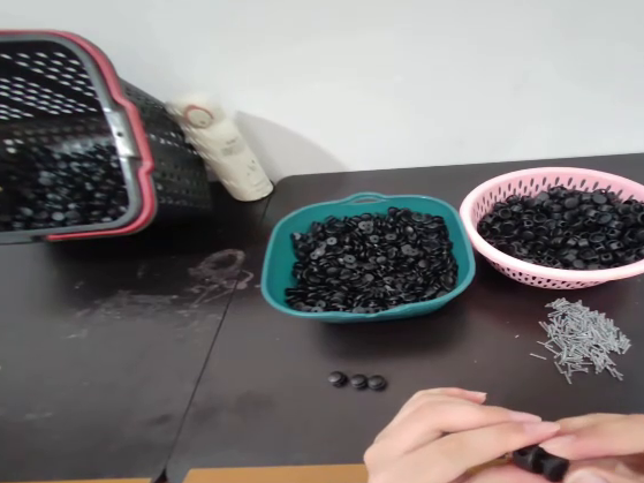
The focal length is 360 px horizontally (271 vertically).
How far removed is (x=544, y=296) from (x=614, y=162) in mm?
407

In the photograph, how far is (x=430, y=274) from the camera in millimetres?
400

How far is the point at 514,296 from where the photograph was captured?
0.385 m

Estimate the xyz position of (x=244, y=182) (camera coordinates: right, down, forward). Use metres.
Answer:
(-0.107, -0.111, 0.637)

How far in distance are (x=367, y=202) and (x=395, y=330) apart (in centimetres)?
20.8

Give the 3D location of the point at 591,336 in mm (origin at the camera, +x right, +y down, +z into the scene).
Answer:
(273, 124, 304)

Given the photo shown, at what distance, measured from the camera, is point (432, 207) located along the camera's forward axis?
0.437 meters

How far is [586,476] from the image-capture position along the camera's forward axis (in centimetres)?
9.4

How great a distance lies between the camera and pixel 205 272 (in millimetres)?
552

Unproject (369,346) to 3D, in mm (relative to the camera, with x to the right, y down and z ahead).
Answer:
(50, 153, 388)

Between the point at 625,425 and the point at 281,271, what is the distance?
35.9 centimetres

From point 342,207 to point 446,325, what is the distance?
0.749ft

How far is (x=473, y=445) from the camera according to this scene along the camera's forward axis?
12.1cm

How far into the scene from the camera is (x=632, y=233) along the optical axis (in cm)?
32.3

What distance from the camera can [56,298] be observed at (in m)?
0.589

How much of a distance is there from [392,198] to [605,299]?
11.74 inches

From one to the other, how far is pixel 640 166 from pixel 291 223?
592mm

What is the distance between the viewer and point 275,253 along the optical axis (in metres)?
0.430
